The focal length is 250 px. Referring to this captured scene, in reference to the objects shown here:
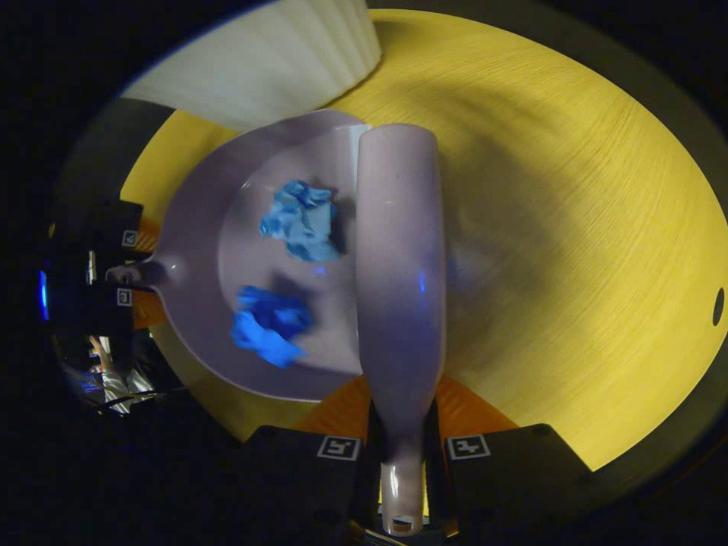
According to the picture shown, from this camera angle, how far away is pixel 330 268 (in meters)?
0.157

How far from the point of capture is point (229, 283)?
0.191 metres

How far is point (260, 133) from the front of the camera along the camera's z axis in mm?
147

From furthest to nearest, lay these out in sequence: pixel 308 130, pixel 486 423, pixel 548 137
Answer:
pixel 308 130
pixel 548 137
pixel 486 423

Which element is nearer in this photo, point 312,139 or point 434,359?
point 434,359

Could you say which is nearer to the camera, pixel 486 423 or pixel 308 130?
pixel 486 423

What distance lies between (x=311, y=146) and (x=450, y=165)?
101 millimetres

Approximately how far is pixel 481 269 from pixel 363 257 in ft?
0.255

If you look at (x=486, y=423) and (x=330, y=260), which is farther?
(x=330, y=260)

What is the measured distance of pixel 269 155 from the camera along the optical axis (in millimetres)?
165

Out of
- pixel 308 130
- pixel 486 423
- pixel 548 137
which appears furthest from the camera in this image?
pixel 308 130

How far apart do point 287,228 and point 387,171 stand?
0.087 metres

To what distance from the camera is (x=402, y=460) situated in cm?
8.4

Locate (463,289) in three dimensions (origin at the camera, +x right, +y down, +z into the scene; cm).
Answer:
(5.8, 1.1, 13.3)

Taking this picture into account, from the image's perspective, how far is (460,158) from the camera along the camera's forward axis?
0.124m

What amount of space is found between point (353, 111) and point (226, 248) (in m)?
0.162

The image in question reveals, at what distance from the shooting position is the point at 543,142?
104mm

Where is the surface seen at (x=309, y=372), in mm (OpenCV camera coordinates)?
(-43, 84, 165)

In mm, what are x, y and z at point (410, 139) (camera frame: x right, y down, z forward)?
(18, -65, 87)

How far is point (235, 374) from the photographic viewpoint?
170 millimetres

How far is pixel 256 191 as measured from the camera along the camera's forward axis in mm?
174

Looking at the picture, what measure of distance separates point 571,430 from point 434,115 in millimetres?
317

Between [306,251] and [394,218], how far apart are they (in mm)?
84
